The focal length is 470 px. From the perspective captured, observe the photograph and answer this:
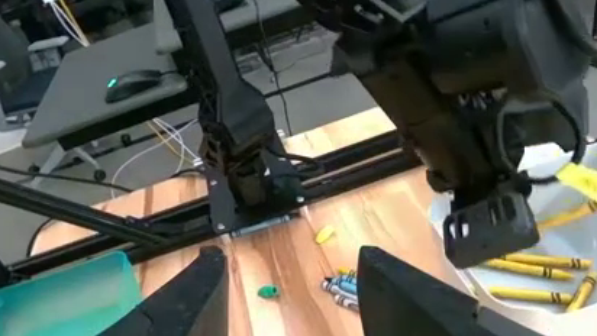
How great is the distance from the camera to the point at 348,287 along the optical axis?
0.484 m

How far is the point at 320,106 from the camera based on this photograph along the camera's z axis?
106.54 inches

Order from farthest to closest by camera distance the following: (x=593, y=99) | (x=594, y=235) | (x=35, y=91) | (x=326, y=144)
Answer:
(x=35, y=91)
(x=593, y=99)
(x=326, y=144)
(x=594, y=235)

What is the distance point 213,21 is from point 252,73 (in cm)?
295.8

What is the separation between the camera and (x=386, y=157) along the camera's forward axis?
0.648m

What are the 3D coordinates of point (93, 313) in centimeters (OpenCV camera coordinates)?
(-24.8, 17.6, 53.9)

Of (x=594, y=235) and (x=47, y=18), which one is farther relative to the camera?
(x=47, y=18)

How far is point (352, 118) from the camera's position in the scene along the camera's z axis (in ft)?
2.563

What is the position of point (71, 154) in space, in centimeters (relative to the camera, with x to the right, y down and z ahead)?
(-143.7, -8.8, 284.9)

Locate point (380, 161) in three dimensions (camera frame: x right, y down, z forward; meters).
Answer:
(0.107, -0.008, 0.643)

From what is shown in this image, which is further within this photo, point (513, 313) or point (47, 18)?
point (47, 18)

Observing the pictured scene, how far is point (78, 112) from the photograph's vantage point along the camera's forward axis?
96.0cm

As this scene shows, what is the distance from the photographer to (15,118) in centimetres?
246.1

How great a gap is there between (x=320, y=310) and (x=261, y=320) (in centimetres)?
6.3

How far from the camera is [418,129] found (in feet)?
1.098

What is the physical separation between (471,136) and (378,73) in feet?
0.254

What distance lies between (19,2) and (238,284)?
336.0cm

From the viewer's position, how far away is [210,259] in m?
0.093

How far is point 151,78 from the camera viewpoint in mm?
944

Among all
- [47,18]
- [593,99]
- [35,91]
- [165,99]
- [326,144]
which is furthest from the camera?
[47,18]

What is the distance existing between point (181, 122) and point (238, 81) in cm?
254.3

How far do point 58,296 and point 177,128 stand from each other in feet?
8.071

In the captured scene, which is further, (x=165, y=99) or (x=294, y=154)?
(x=165, y=99)
